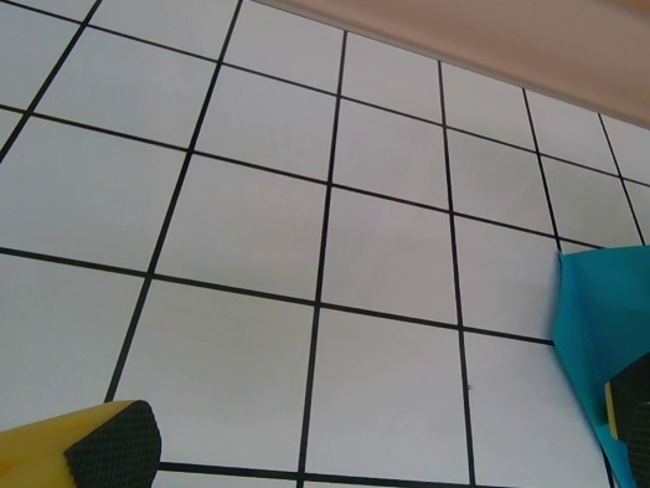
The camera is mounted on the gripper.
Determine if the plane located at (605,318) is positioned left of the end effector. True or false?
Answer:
false
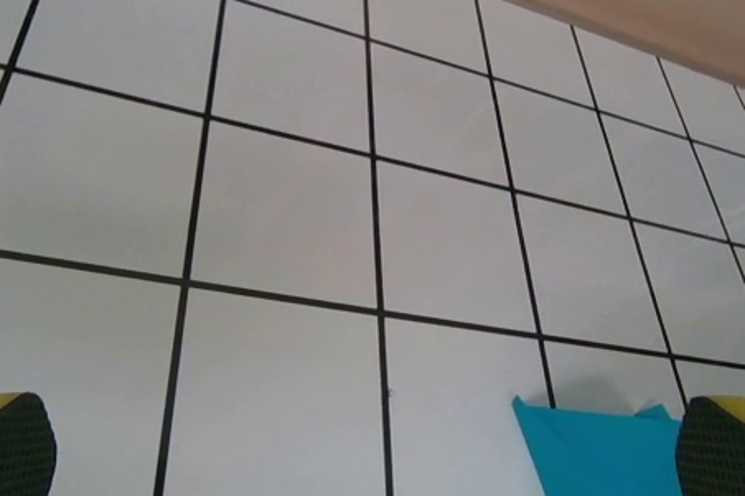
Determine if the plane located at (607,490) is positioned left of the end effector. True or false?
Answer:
false
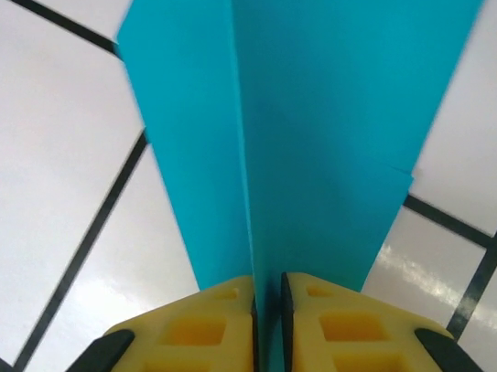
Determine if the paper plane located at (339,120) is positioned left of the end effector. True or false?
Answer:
false
